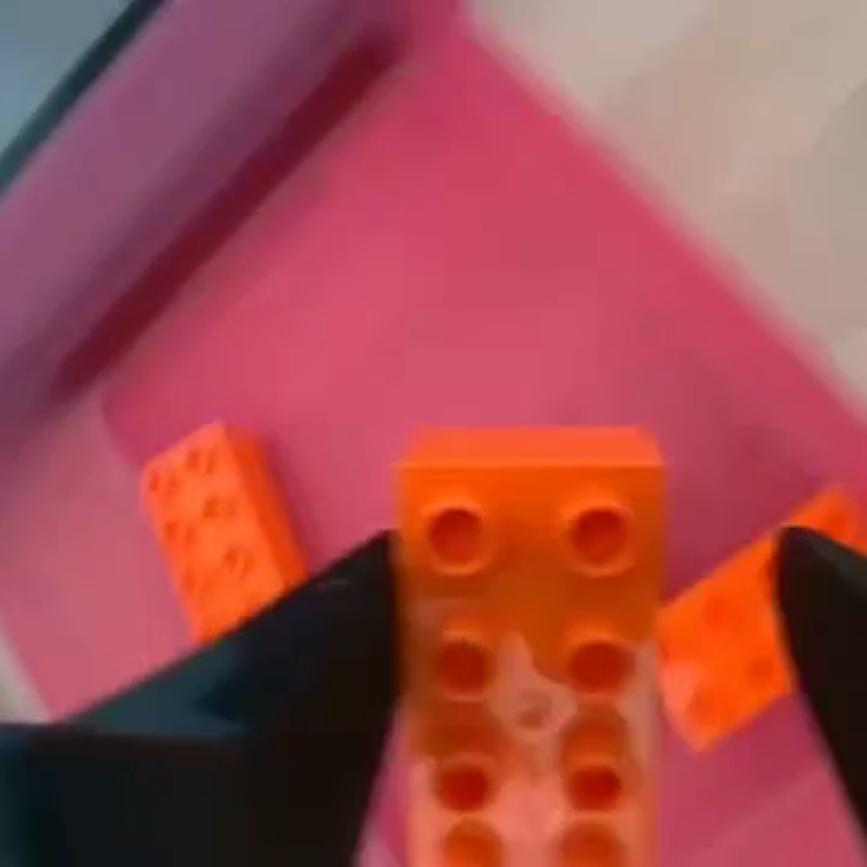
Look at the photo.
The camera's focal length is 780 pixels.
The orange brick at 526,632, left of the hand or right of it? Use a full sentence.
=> To reach the orange brick at 526,632, the hand has to go left.
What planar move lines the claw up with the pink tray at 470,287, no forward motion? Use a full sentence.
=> The sideways and vertical offset from the gripper's axis to the pink tray at 470,287 is 2.8 centimeters to the left and 1.9 centimeters up.
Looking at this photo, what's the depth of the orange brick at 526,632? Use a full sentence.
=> The orange brick at 526,632 sits 9.4 centimeters from the camera.
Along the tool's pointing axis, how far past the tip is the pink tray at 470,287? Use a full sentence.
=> The gripper's remaining advance to be level with the pink tray at 470,287 is 14.3 centimeters.
